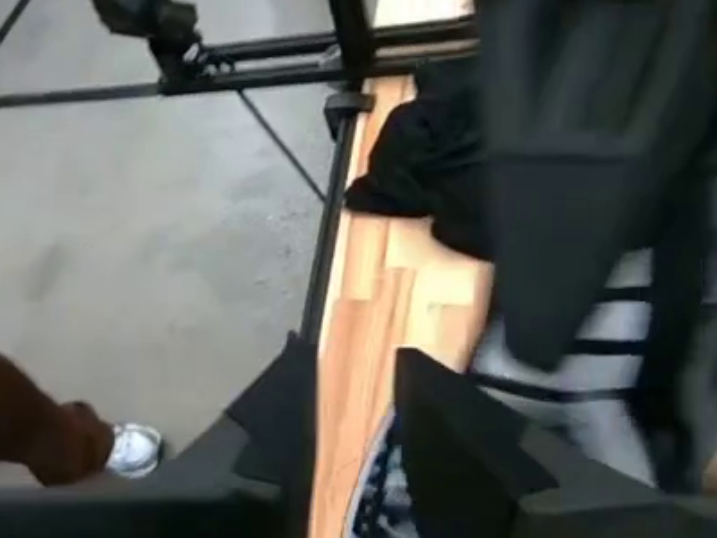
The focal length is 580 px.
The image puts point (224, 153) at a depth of 1.7 m.
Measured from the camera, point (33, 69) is 2.2 m away.
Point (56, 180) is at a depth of 1.8 m.
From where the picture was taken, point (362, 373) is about 0.5 m away.
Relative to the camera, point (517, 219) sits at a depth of 0.1 m.
